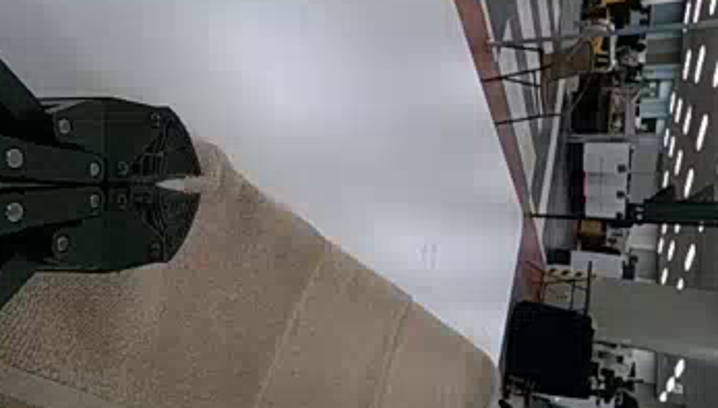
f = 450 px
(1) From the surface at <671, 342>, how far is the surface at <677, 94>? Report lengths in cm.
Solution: approx. 442.7 cm
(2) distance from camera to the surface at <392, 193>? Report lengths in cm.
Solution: approx. 46.0 cm
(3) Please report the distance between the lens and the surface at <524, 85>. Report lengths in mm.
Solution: approx. 4707 mm
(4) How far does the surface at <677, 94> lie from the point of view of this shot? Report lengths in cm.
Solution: approx. 775.1 cm
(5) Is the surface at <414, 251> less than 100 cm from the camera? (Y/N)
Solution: Y
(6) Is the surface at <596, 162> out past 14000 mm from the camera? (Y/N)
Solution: N
